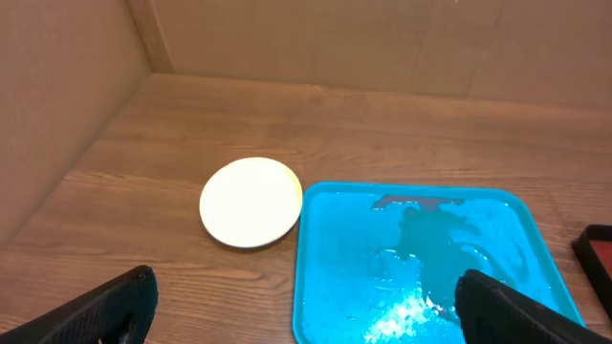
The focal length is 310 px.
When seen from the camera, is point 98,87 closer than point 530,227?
No

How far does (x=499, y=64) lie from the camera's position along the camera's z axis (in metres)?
0.73

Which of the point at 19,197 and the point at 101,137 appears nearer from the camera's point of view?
the point at 19,197

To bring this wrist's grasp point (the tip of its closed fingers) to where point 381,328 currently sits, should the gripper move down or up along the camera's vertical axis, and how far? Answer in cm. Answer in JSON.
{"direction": "down", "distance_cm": 19.0}

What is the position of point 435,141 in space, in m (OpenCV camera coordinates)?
(0.290, -0.071, 0.701)

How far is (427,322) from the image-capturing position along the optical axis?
45.0 centimetres

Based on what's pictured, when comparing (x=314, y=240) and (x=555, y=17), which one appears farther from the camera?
(x=555, y=17)

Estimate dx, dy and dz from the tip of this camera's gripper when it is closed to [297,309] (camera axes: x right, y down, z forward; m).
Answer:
(-0.013, 0.168, 0.364)

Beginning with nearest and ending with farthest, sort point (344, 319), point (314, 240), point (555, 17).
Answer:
point (344, 319)
point (314, 240)
point (555, 17)

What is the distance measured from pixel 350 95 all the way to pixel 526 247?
0.52 metres

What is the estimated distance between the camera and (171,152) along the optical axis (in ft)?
2.25

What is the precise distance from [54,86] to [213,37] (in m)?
0.37

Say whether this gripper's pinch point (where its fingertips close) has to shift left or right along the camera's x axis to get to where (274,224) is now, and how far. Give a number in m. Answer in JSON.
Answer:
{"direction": "left", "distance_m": 0.057}

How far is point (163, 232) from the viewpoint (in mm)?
554

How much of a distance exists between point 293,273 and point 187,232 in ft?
0.67

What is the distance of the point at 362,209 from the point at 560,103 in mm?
626

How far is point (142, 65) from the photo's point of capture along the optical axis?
884 millimetres

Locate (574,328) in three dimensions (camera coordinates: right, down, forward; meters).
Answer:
(0.053, 0.031, 0.061)

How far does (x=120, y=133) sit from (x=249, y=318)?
0.54 metres

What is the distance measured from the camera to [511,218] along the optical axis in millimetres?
564

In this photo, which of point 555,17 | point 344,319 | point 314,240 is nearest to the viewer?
point 344,319

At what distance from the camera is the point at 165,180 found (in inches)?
24.91

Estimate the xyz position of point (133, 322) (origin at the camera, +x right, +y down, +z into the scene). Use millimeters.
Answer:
(-47, 41, 83)

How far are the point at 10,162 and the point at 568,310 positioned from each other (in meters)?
0.94

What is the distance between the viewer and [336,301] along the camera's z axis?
471mm

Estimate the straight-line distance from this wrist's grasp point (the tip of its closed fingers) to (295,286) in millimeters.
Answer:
413

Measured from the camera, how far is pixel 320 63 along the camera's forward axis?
80.6 centimetres
